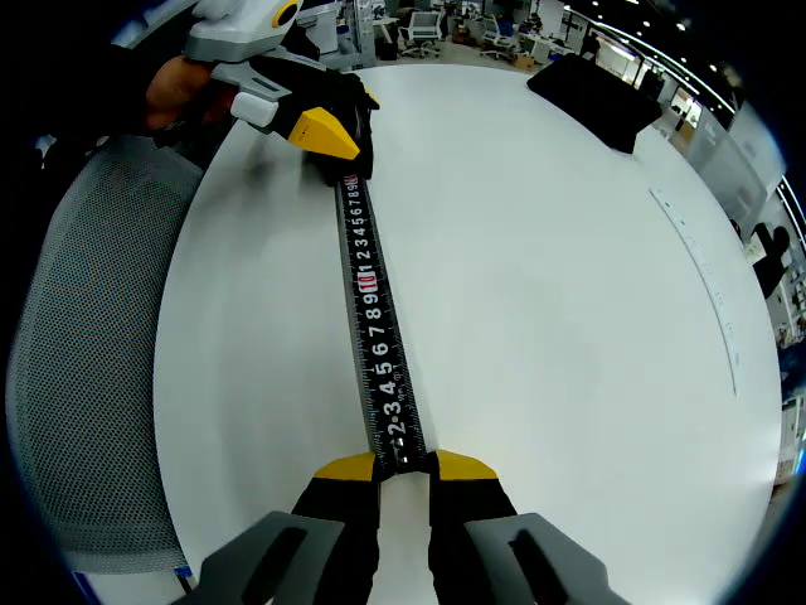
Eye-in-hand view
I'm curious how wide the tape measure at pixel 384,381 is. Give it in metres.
0.022 metres

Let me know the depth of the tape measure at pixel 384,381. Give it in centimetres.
12.0 centimetres

